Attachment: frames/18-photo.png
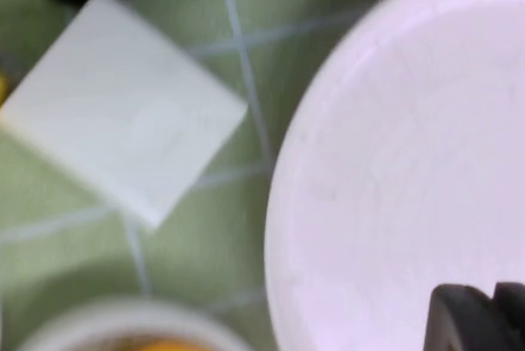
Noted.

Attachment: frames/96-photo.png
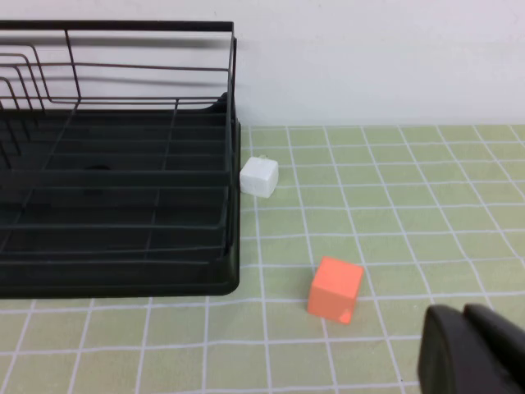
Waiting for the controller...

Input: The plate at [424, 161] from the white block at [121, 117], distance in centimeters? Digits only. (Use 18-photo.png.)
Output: 11.1
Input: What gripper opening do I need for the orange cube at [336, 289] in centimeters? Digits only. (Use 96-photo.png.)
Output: 3.6
